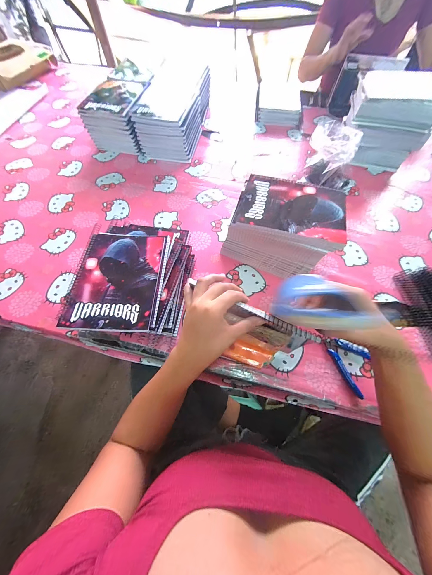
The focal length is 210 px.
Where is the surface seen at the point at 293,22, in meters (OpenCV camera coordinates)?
(0.426, -1.457, 1.151)

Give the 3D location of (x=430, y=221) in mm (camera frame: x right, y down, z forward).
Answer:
(602, -184, 587)

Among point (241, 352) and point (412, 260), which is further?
point (412, 260)

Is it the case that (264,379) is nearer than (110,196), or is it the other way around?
(264,379)

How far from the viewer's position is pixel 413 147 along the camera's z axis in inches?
24.43

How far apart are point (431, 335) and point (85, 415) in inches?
63.37

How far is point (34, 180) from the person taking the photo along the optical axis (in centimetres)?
65.1

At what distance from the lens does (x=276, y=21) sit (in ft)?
3.83

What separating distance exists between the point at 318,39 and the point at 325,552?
1533 millimetres

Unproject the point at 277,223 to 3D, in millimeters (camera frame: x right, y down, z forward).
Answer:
(113, -119, 388)

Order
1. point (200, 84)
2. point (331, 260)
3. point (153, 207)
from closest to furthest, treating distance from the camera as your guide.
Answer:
point (331, 260) → point (153, 207) → point (200, 84)

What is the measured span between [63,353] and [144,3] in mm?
2450

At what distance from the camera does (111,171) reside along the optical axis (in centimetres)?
68.1

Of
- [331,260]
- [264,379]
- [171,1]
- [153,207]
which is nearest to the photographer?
[264,379]

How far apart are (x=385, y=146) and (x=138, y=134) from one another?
75.9 centimetres

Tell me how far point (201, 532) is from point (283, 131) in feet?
3.36

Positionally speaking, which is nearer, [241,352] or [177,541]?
[177,541]

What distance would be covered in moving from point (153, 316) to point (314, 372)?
1.046ft

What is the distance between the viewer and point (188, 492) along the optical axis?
0.664 feet

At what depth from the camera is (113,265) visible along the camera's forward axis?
1.319 ft

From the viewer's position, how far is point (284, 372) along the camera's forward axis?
39.9cm

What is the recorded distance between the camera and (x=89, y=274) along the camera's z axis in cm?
38.5

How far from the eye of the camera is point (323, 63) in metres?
0.92
